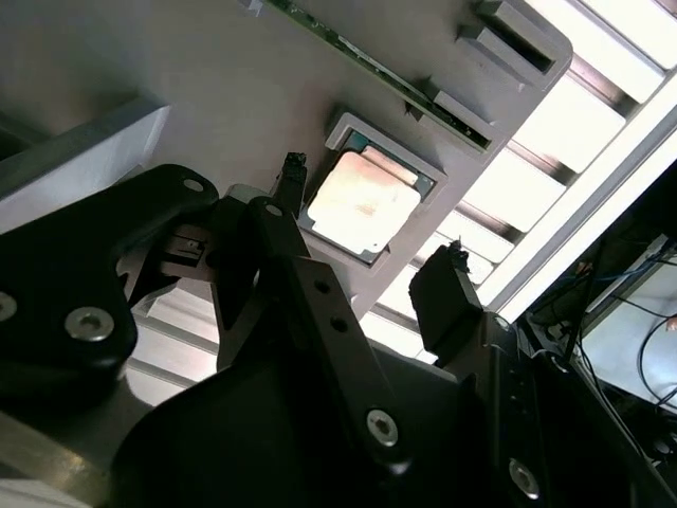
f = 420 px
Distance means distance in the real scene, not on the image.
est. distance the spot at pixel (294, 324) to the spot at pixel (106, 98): 16.5 centimeters
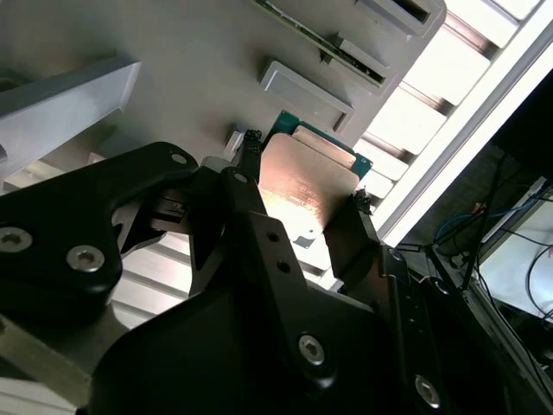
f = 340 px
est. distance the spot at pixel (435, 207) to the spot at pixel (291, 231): 124.9 centimeters
